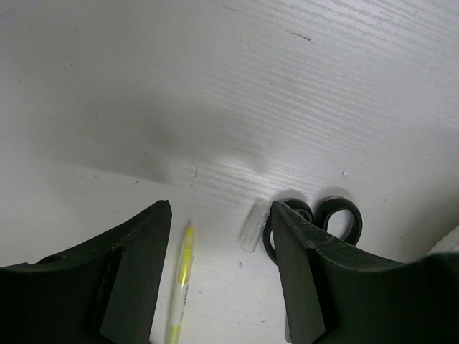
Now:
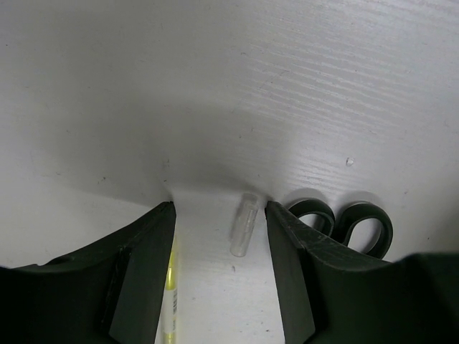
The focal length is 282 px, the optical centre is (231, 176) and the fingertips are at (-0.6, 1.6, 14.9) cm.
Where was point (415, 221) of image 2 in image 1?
[388, 220]
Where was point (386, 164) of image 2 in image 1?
[369, 174]
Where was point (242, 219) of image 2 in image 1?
[254, 219]
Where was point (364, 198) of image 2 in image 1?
[338, 194]
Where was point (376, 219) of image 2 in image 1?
[348, 211]
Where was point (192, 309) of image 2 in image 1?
[198, 302]
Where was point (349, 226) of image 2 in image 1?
[325, 217]
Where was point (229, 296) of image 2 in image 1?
[234, 289]
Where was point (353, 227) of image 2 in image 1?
[328, 218]
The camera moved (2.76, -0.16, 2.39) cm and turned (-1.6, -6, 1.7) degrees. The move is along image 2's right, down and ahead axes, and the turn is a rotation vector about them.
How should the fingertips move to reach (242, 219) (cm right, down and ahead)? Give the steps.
Same point in image 1: (254, 219)
Lens distortion: small
Without the rotation = (254, 219) rotated by (1.6, 6, -1.7) degrees = (285, 210)
Shift in x = 285 - 242 = 43 px
Pixels from centre = 285 - 231 = 54 px
Depth = (focal length * move right - pixels from centre * move ahead) / shift = (282 * 2.76 - 54 * 2.39) / 43 = (778.32 - 129.06) / 43 = 649.26 / 43 = 15.1 cm
Right of the camera = (x - centre x) * depth / focal length = (242 - 231) * 15.1 / 282 = 0.6 cm
Down from the camera = (y - centre y) * depth / focal length = (219 - 176) * 15.1 / 282 = 2.3 cm
From the fingertips = (right, down, depth) - fingertips = (0.6, 2.3, 15.1) - (-0.6, 1.6, 14.9) = (1.2, 0.7, 0.2) cm
Would the fingertips close on that exact spot? yes
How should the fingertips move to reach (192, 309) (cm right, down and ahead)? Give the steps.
Same point in image 1: (198, 302)
Lens distortion: small
Without the rotation = (198, 302) rotated by (1.6, 6, -1.7) degrees = (231, 292)
Shift in x = 231 - 192 = 39 px
Pixels from centre = 231 - 231 = 0 px
Depth = (focal length * move right - pixels from centre * move ahead) / shift = (282 * 2.76 - 0 * 2.39) / 39 = (778.32 - 0) / 39 = 778.32 / 39 = 20.0 cm
Right of the camera = (x - centre x) * depth / focal length = (192 - 231) * 20.0 / 282 = -2.8 cm
Down from the camera = (y - centre y) * depth / focal length = (309 - 176) * 20.0 / 282 = 9.4 cm
From the fingertips = (right, down, depth) - fingertips = (-2.8, 9.4, 20.0) - (-0.6, 1.6, 14.9) = (-2.2, 7.8, 5.1) cm
Would the fingertips close on that exact spot? no
